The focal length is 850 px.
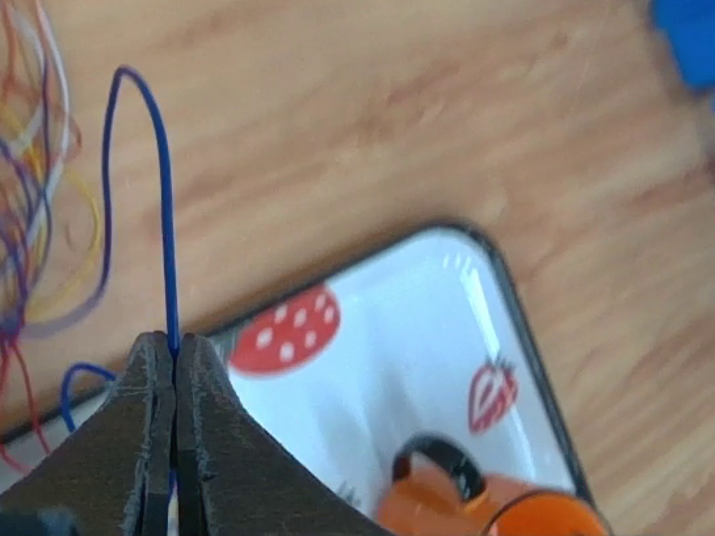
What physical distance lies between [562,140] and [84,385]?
32.3 centimetres

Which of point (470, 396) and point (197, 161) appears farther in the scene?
point (470, 396)

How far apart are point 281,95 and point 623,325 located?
26.4 cm

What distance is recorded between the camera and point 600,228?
557mm

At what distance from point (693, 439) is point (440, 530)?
0.251 meters

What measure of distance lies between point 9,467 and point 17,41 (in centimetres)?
19.4

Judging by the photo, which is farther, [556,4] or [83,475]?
[556,4]

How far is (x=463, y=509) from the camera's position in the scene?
40.9 cm

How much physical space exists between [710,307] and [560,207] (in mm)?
138

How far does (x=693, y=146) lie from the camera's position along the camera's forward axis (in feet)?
1.979

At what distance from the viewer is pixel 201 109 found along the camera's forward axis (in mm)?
418

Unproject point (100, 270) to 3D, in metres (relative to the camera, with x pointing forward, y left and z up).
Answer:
(0.388, 0.121, -0.001)

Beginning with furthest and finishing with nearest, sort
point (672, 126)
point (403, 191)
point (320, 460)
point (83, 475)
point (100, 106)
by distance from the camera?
point (672, 126) > point (403, 191) > point (320, 460) > point (100, 106) > point (83, 475)

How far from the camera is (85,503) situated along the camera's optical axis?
0.075 metres

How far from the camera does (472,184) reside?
0.507 meters

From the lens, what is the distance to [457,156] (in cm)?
50.2

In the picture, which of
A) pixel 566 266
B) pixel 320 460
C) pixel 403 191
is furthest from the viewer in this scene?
pixel 566 266

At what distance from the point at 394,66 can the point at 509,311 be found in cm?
15.0

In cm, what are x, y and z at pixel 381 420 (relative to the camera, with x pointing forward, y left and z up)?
(46.4, -1.0, -8.0)

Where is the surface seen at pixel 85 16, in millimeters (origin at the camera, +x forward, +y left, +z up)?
(387, 129, 120)

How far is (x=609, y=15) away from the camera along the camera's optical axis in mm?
568

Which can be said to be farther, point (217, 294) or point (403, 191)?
point (403, 191)

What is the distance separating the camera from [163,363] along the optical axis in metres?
0.125
